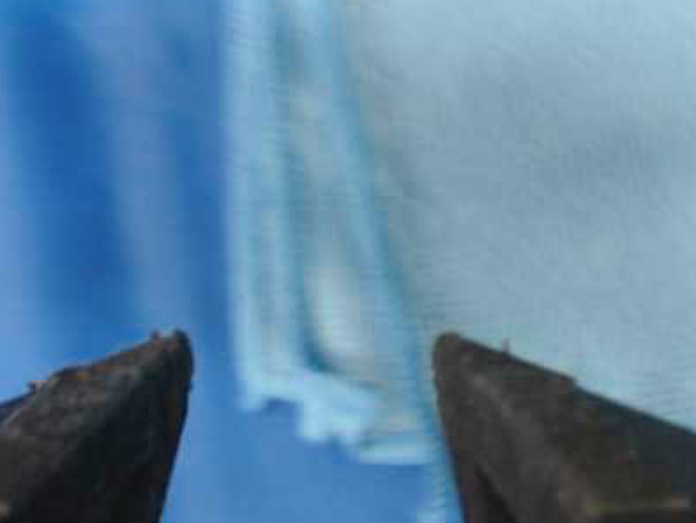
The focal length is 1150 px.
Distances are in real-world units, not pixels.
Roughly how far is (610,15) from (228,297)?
9.1 centimetres

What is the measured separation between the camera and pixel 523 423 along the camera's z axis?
0.356ft

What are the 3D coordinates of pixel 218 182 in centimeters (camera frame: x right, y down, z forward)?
(-2.6, -1.6, 23.2)

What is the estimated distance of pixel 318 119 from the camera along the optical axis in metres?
0.226

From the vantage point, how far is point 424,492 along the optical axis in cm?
22.2

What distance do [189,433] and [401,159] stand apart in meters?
0.069

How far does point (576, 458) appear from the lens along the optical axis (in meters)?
0.098

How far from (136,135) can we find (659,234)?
10.5 cm

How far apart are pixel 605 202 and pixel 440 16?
0.047 meters

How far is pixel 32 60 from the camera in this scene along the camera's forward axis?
0.240 meters

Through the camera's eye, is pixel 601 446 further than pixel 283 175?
No

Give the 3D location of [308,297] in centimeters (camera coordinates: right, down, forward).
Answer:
(-0.8, 0.7, 22.5)

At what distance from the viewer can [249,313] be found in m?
0.227

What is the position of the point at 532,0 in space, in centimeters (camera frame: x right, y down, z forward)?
(3.5, -4.9, 22.1)

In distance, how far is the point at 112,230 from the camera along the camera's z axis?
0.235 m

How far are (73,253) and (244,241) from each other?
0.036 meters

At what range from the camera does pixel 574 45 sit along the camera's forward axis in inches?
8.63

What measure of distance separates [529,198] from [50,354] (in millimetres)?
101

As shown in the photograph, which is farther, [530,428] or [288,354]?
[288,354]

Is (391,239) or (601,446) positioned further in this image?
(391,239)

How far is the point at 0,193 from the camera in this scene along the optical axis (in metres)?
0.238
